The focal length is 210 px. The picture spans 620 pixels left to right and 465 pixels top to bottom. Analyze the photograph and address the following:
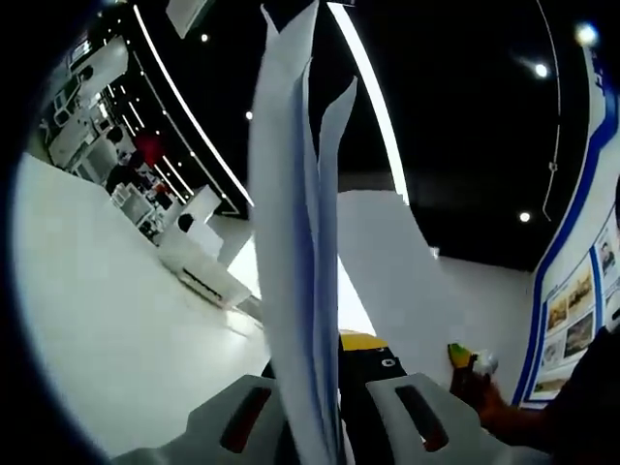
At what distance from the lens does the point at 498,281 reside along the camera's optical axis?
1.931 meters

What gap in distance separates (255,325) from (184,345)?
80.5cm

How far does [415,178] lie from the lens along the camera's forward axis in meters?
2.328

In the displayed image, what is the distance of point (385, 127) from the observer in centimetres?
161.4

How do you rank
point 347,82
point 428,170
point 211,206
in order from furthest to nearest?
point 211,206, point 428,170, point 347,82

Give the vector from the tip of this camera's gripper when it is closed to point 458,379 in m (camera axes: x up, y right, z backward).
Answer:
(-0.165, 0.194, -0.070)

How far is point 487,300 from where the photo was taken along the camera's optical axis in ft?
6.098

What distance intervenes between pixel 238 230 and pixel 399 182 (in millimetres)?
4472

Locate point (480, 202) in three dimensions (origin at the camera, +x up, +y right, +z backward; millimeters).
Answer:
(368, 1887, -2006)

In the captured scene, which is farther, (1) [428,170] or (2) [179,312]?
(1) [428,170]

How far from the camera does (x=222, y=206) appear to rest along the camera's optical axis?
19.064 ft

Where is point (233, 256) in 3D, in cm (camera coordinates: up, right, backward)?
(-55.8, -222.4, -446.1)

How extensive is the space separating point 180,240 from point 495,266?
3.200 meters

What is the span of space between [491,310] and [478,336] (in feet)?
1.240

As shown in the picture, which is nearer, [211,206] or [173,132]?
[173,132]

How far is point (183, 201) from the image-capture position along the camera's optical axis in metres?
5.390

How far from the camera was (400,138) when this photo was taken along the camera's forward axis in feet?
6.717

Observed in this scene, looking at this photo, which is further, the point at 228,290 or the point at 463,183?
the point at 463,183

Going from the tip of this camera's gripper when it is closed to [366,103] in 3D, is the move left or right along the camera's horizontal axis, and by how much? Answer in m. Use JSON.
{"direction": "right", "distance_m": 0.427}

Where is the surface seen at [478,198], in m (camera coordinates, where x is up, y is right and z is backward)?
(0.422, 1.836, -1.983)

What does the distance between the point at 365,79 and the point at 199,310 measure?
71.72 inches

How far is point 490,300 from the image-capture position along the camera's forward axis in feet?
6.028

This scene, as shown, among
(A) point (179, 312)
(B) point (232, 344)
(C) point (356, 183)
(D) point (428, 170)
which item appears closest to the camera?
(A) point (179, 312)

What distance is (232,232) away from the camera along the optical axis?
5185 millimetres

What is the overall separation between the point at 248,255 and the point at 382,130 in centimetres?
375.7

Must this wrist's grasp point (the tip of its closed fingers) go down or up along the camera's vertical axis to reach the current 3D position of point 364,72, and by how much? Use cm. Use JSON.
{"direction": "up", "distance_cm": 134.6}

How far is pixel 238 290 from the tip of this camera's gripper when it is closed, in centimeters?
79.9
